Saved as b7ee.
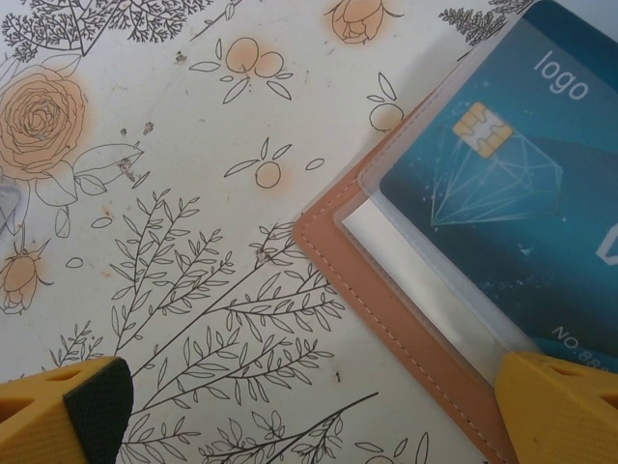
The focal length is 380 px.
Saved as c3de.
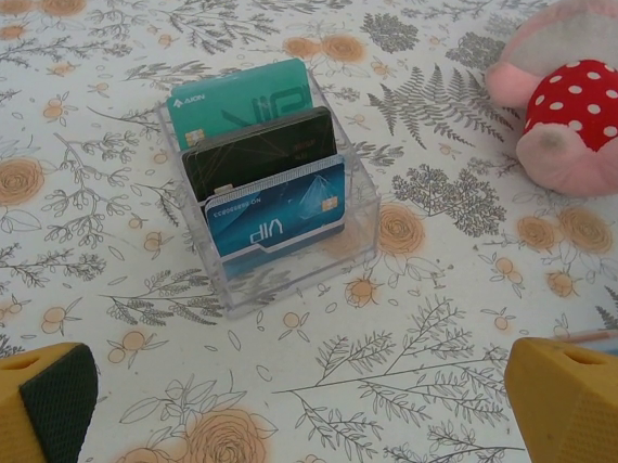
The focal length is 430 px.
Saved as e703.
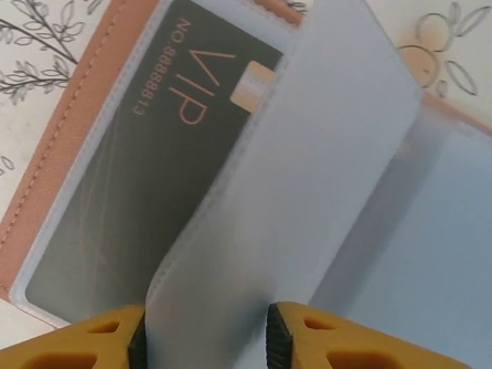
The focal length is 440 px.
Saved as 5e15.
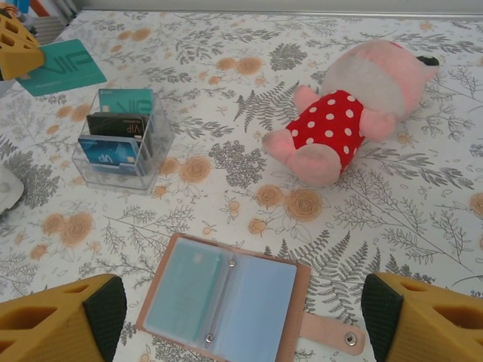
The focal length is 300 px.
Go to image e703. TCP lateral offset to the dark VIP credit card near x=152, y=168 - 0.014 metres left.
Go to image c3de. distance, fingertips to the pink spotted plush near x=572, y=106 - 0.304 metres.
